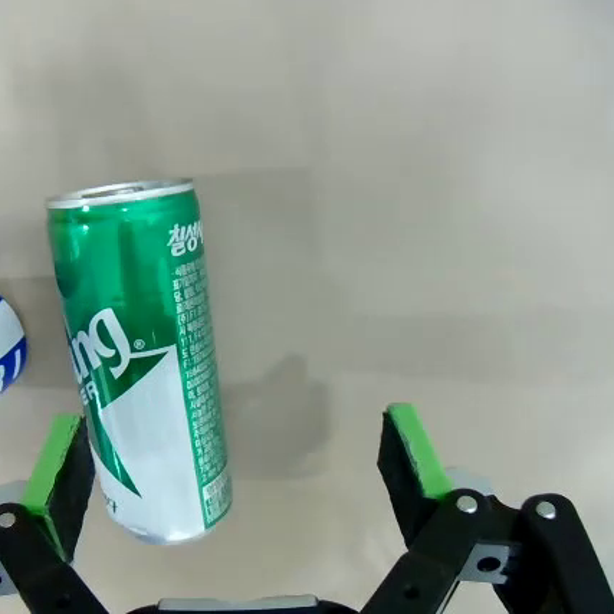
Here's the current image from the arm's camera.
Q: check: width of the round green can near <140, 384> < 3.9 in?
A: yes
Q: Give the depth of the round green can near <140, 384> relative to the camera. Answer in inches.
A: 6.3 in
